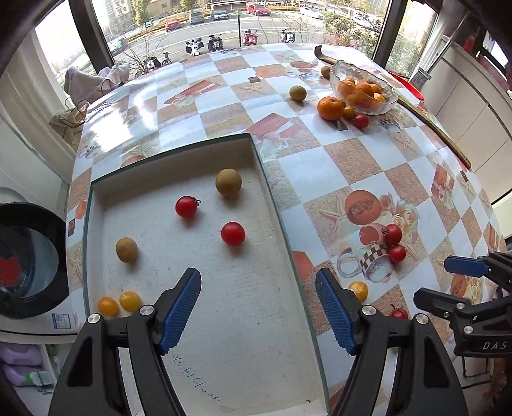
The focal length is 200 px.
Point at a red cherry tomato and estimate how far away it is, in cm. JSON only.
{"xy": [232, 233], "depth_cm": 17.0}
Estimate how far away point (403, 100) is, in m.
0.28
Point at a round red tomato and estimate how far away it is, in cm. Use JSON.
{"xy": [392, 233], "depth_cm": 17.1}
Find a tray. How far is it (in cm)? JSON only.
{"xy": [248, 341], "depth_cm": 15.0}
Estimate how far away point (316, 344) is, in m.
0.12
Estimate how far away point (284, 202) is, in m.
0.20
